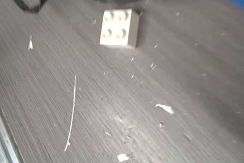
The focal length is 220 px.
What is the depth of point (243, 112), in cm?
15.9
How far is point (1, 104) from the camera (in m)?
0.325
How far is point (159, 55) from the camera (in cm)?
20.2
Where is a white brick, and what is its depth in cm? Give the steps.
Position in the image: (118, 28)
Edges: (101, 25), (138, 30)
Size in the image = sqrt((138 - 101)^2 + (30 - 25)^2) = 37 px
True size ≈ 3.7 cm
Depth = focal length * true size / size in the image = 220 * 3.7 / 37 = 22.0 cm
